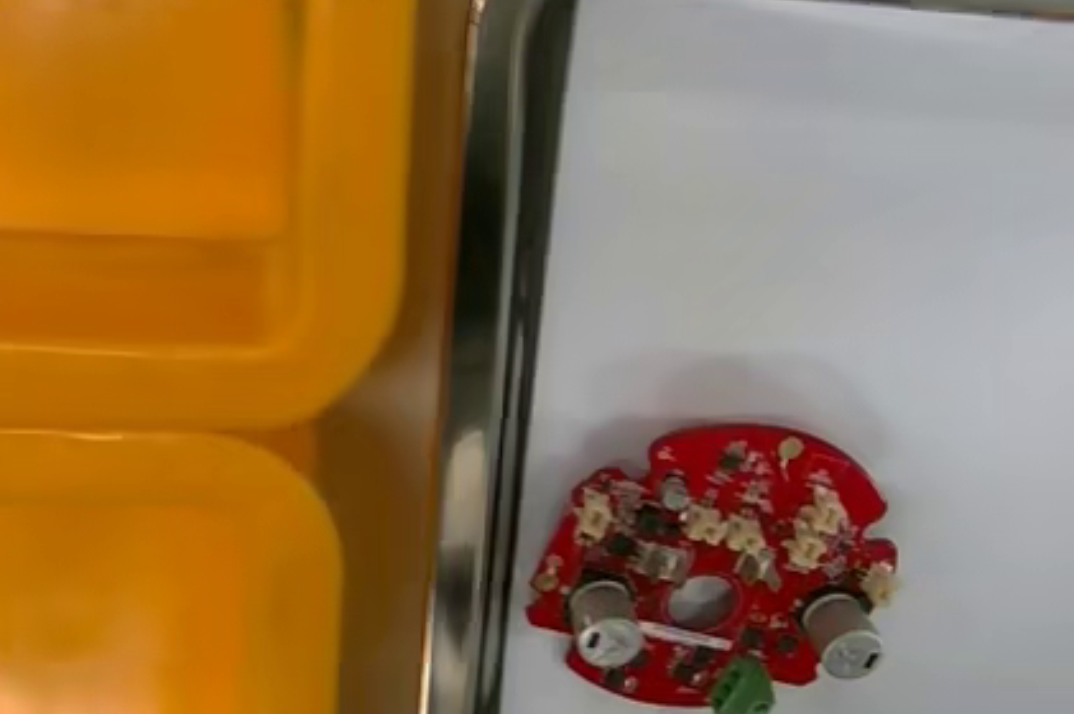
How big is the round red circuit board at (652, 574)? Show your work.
Real span ~ 8.6 cm
Opposite edges: (533, 598), (865, 532)
Span in pixels = sqrt((865 - 533)**2 + (598 - 532)**2) = 338 px
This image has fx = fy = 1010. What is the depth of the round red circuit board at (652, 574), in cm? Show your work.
Depth = focal length * real span / span in pixels = 1010 * 8.6 / 338 = 25.7 cm
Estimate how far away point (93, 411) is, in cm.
17.0
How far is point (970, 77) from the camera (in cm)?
23.7
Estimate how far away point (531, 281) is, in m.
0.237
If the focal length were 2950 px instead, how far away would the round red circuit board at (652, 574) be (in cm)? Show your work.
Depth = focal length * real span / span in pixels = 2950 * 8.6 / 338 = 75.1 cm
